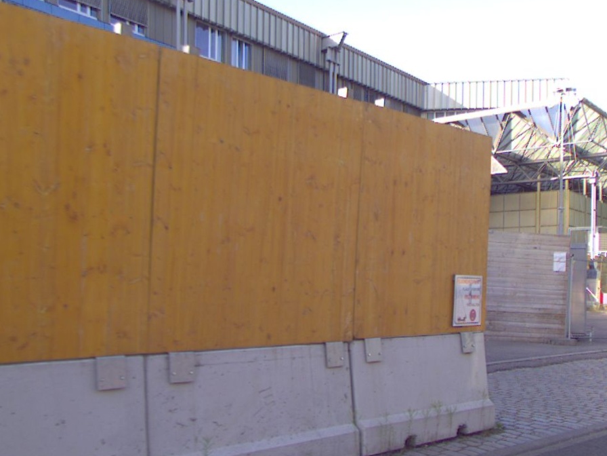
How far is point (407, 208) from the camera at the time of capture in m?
6.35

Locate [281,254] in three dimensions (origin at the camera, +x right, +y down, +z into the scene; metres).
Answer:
(-0.18, 0.20, 5.36)

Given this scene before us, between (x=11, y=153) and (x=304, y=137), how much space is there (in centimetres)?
229

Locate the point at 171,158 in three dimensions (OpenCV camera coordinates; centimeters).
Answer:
(-91, -46, 467)

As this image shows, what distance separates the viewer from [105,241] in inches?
172

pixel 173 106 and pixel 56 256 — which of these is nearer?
pixel 56 256

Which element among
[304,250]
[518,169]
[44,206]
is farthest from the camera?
[518,169]

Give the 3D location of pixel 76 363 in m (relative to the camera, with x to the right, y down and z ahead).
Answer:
(-1.44, 0.82, 4.21)

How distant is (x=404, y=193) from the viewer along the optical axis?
6.32m

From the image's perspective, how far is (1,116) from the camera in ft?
13.0

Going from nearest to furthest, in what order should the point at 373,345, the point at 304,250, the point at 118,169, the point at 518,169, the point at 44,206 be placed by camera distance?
the point at 44,206 → the point at 118,169 → the point at 304,250 → the point at 373,345 → the point at 518,169

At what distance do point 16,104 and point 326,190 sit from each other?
8.29 ft

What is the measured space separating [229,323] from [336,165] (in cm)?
161

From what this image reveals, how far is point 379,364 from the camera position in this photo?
6.01 meters

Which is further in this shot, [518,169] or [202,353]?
[518,169]

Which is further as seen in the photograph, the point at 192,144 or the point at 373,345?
the point at 373,345

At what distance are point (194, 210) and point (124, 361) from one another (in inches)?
44.5

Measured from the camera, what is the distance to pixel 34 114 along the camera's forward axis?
4072mm

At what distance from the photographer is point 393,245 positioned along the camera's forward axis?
6.23 m

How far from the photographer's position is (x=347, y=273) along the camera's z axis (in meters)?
5.83

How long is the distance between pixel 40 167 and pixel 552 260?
13911 millimetres

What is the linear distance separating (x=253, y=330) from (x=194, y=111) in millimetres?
1639

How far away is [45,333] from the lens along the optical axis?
13.5ft
